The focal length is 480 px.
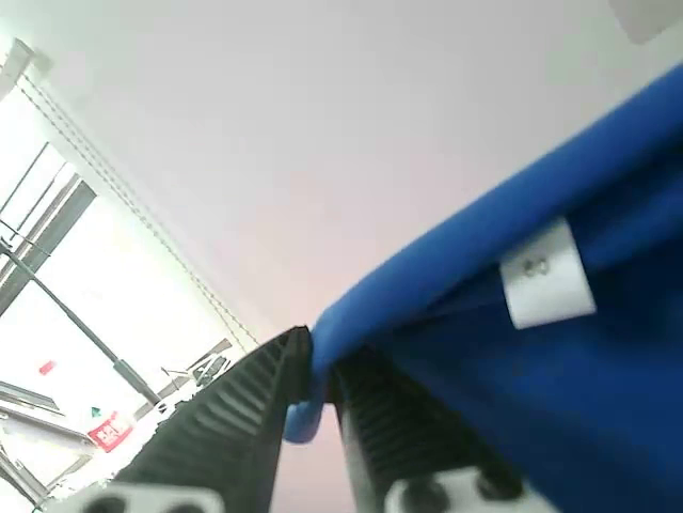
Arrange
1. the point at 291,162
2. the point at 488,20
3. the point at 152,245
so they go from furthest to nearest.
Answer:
the point at 152,245
the point at 291,162
the point at 488,20

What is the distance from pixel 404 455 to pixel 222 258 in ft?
1.802

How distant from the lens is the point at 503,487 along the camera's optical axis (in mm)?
74

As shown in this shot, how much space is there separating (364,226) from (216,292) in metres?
0.216

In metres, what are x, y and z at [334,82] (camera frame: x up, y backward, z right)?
(0.189, -0.524, -0.006)

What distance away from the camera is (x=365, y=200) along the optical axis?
55.9 cm

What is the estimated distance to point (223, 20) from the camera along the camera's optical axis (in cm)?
51.9

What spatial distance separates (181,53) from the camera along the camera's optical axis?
21.18 inches

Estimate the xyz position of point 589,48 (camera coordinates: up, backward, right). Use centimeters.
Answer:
(20.3, -46.9, 24.2)

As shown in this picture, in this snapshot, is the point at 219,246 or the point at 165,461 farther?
the point at 219,246

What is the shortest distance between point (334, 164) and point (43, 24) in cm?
37.4

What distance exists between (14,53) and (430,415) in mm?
673

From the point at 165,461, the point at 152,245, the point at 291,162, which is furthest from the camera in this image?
the point at 152,245

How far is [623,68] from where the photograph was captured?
0.469 metres

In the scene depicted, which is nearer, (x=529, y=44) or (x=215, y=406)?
(x=215, y=406)

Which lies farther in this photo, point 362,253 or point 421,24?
point 362,253

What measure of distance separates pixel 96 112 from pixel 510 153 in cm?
48.1

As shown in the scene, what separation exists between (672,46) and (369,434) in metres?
0.528

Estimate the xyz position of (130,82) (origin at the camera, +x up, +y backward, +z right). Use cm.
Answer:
(20.2, -55.9, -24.2)

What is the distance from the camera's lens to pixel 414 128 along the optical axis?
0.527 meters

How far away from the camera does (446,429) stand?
9.3 cm

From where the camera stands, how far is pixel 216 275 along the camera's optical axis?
2.032 feet

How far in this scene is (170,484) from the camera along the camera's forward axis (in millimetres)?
78
